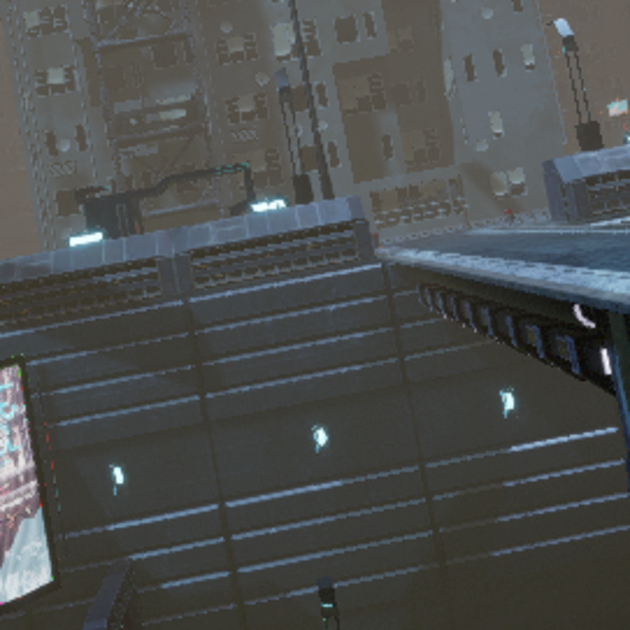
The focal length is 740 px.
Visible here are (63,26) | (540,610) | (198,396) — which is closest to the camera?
(198,396)

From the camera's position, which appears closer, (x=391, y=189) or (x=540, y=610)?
(x=540, y=610)

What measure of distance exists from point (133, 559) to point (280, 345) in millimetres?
7399

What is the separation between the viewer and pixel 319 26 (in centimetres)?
3509

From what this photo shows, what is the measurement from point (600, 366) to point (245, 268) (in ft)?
43.8

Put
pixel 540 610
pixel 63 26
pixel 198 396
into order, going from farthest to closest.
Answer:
pixel 63 26 > pixel 540 610 > pixel 198 396

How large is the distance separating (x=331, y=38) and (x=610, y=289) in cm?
2957

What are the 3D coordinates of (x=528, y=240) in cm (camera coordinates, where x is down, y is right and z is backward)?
(-194, 518, -1838)

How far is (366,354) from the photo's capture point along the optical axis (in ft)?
74.0

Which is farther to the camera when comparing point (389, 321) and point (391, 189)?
point (391, 189)

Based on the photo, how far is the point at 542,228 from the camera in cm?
2216

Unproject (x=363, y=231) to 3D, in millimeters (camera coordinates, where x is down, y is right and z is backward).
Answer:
(-2653, 1439, -22474)

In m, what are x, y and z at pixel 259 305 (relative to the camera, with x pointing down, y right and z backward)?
(-0.41, -1.69, -22.18)

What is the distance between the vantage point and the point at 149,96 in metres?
33.5

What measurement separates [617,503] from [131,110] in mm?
24285

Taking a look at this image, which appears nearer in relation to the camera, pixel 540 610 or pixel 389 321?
pixel 389 321

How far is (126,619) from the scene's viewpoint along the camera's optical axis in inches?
851

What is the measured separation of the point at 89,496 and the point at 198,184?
638 inches

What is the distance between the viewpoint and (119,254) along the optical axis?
2228cm

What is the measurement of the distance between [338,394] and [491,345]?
15.6 feet

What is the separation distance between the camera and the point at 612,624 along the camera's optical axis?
24195 mm

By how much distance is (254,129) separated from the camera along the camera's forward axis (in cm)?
3526

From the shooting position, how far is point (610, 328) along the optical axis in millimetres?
9928
